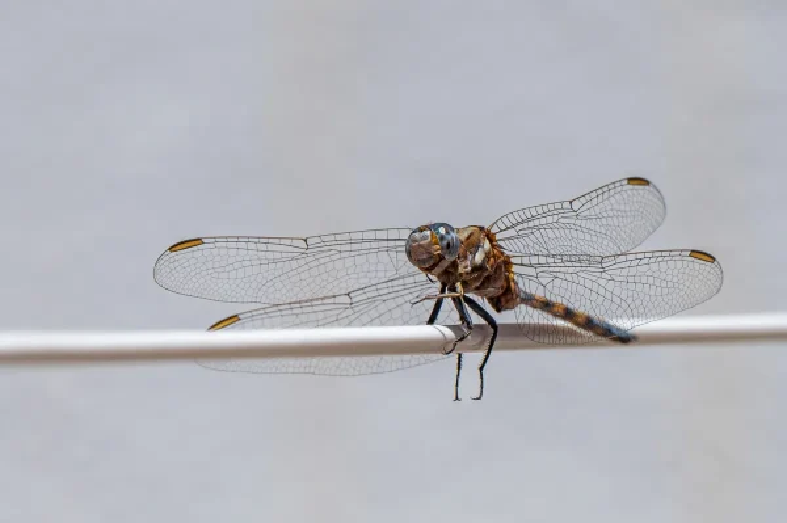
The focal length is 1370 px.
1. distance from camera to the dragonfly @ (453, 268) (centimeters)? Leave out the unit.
14.1
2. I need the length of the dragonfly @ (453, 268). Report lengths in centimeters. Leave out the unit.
5.9
